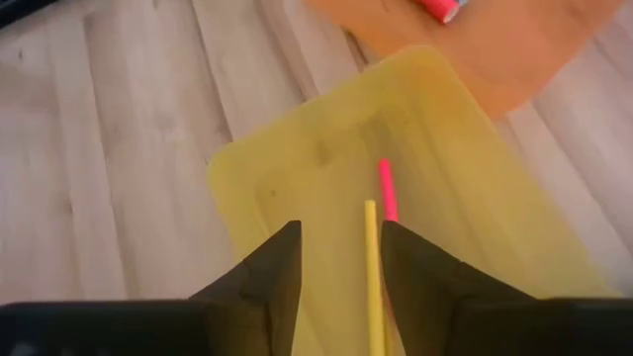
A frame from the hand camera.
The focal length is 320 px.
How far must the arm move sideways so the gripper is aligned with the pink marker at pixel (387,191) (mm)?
right: 50
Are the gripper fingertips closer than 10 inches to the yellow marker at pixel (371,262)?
Yes.
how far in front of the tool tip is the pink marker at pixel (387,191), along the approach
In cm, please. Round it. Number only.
15
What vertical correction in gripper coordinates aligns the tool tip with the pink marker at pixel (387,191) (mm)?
down: 46
